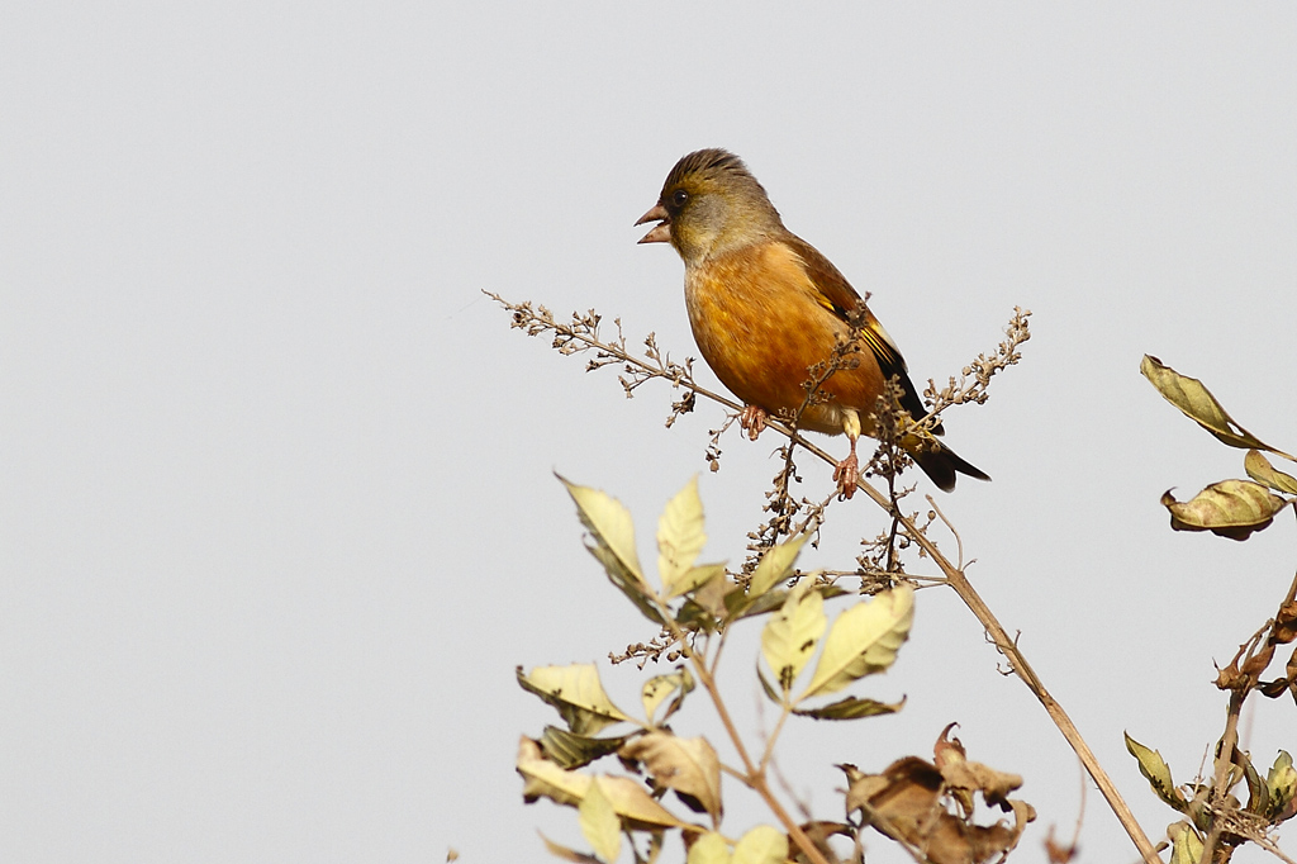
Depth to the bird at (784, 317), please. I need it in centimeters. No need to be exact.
Looks like 63 cm.
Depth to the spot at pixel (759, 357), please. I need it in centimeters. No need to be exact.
Looks like 63 cm.
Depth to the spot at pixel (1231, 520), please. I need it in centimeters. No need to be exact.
Looks like 38 cm.
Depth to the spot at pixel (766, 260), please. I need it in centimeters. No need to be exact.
Looks like 66 cm.
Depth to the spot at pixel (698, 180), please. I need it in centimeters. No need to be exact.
Looks like 69 cm.
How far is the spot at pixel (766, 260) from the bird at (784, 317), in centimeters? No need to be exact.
Approximately 3 cm.
